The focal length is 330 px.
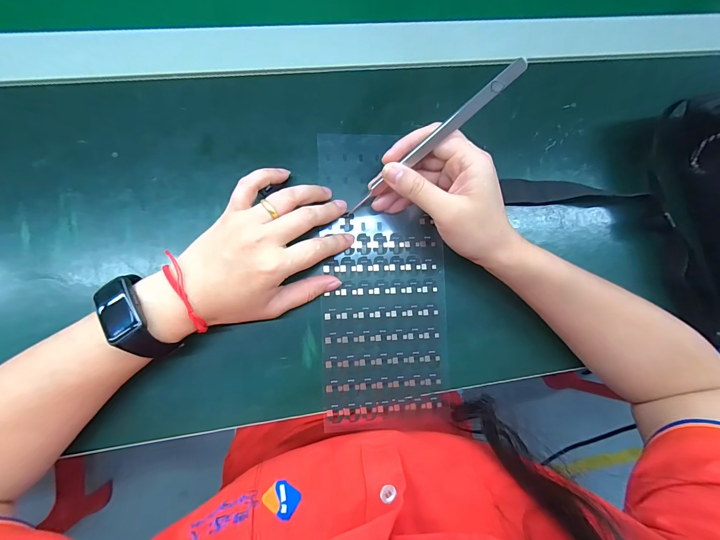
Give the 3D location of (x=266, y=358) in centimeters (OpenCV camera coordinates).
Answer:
(-7.9, 7.6, 28.4)

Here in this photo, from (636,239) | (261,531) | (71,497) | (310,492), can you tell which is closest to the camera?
(261,531)

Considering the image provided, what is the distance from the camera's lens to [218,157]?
280 mm

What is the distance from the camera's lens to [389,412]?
29.5 cm

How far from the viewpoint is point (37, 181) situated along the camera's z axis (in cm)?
27.0

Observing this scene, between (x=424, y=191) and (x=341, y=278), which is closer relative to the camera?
(x=424, y=191)

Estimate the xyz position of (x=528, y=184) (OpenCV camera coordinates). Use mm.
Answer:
(160, -81, 317)

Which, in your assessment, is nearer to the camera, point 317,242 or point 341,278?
point 317,242

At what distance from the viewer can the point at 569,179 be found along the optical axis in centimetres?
32.6

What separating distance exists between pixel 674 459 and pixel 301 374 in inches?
10.67

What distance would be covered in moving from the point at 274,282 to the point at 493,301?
0.647 ft

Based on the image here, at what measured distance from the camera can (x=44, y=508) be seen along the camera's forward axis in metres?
0.714

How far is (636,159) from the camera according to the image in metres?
0.329

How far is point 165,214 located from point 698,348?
44.9 cm

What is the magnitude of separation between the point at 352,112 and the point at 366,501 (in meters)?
0.312

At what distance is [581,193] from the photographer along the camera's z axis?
0.319 metres

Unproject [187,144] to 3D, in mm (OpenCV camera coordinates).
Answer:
(-145, -105, 279)

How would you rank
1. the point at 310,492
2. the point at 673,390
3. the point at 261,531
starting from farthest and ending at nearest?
the point at 673,390 → the point at 310,492 → the point at 261,531

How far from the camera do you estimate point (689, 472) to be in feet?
0.692

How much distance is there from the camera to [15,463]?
21.6cm

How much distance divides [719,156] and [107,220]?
54.1 cm

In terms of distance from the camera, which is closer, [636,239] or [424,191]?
[424,191]

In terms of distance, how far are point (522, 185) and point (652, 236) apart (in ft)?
0.468
